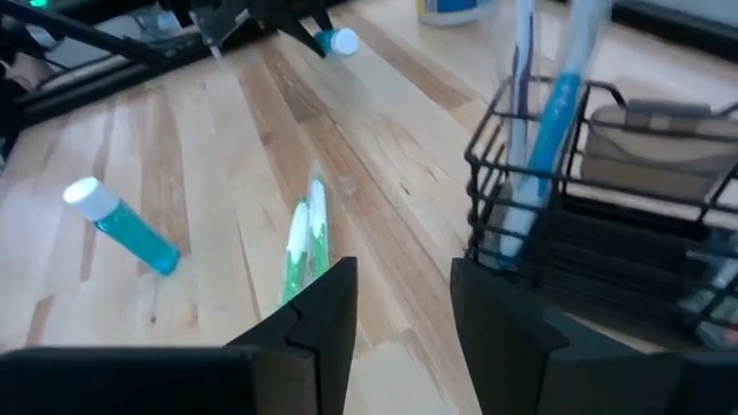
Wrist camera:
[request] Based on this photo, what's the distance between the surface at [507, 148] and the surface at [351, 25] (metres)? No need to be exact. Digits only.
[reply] 0.45
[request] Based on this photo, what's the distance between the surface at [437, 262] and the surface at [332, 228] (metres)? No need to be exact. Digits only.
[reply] 0.09
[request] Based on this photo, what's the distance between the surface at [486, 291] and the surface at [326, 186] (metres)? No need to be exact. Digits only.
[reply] 0.26
